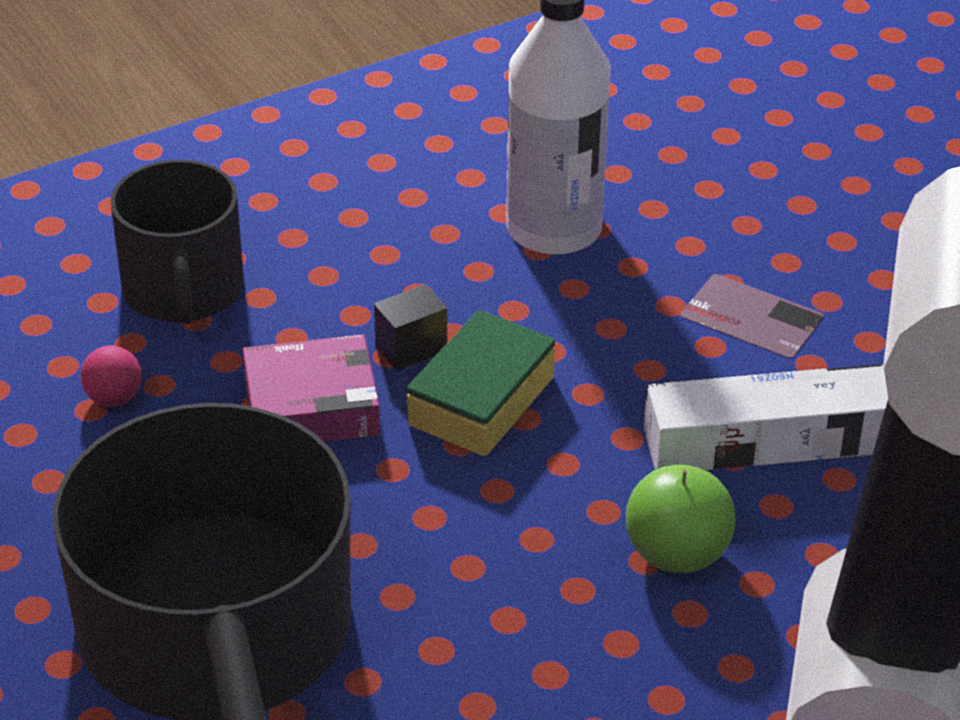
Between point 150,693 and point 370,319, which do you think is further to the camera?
point 370,319

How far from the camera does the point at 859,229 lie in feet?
5.40

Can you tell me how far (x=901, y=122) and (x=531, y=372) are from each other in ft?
1.43

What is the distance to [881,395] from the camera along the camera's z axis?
4.763ft

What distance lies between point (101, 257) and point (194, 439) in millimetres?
286

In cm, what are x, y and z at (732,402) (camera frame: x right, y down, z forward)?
(16.1, 2.7, 144.6)

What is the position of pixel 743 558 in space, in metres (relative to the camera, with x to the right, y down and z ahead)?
(0.163, 0.123, 1.400)

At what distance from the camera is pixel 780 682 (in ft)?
4.35

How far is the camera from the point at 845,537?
4.639ft

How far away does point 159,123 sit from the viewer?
3.33 m

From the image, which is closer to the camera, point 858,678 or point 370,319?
point 858,678

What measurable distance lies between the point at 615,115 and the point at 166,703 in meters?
0.66

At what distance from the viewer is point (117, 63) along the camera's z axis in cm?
344.7

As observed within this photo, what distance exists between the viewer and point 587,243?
1.63m

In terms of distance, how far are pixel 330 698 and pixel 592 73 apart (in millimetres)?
478

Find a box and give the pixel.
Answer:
(316, 385)

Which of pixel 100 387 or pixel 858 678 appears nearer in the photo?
pixel 858 678

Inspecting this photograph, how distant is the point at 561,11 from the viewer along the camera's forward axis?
1.51 m

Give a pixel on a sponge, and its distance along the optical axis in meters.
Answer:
(481, 382), 1.468 meters
